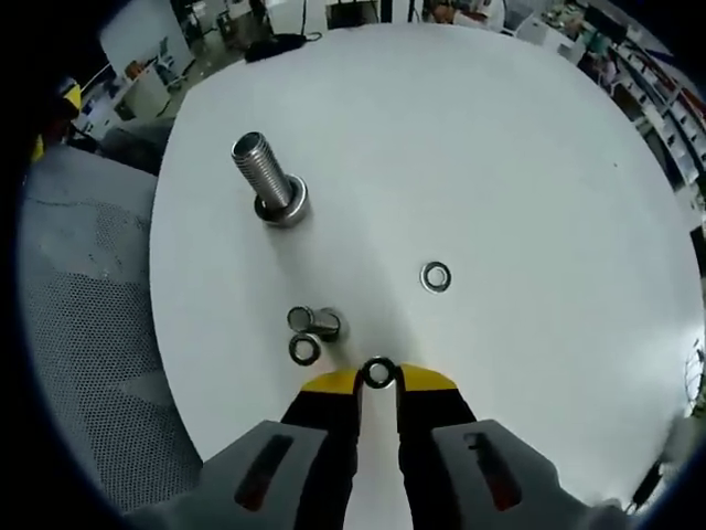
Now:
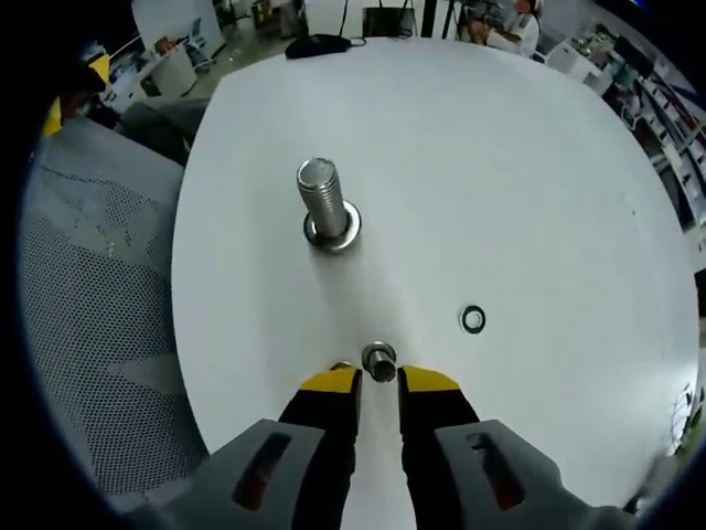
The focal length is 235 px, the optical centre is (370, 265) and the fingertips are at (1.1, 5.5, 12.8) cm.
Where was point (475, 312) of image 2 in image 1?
[438, 268]
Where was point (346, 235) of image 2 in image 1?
[294, 204]
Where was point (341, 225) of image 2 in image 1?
[285, 194]
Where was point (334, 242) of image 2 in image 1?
[285, 213]
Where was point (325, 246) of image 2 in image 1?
[277, 219]
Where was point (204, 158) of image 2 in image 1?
[176, 166]
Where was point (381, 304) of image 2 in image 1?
[336, 269]
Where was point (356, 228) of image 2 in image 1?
[303, 195]
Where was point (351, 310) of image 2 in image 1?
[308, 279]
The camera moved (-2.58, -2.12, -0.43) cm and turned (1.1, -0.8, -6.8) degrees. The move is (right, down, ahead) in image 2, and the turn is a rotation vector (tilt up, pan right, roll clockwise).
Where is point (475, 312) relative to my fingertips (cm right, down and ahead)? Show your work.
In image 1: (438, 268)
Lens distortion: too large to triangulate
Estimated depth ≈ 14.2 cm
Right of the camera ≈ 6.9 cm
Down from the camera ≈ 3.1 cm
Offset = (right, down, depth) - fingertips = (6.9, 3.1, 14.2) - (1.1, 5.5, 12.8) = (5.8, -2.4, 1.4) cm
Would the fingertips close on that exact spot? no
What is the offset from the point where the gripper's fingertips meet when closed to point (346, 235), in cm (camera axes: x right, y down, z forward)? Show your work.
In image 1: (294, 204)
Lens distortion: too large to triangulate
Estimated depth ≈ 14.0 cm
Right of the camera = (x - centre x) × depth / focal length = (346 - 370) × 14.0 / 235 = -1.4 cm
Down from the camera = (y - centre y) × depth / focal length = (235 - 265) × 14.0 / 235 = -1.8 cm
Offset = (right, down, depth) - fingertips = (-1.4, -1.8, 14.0) - (1.1, 5.5, 12.8) = (-2.5, -7.3, 1.2) cm
Would the fingertips close on that exact spot? no
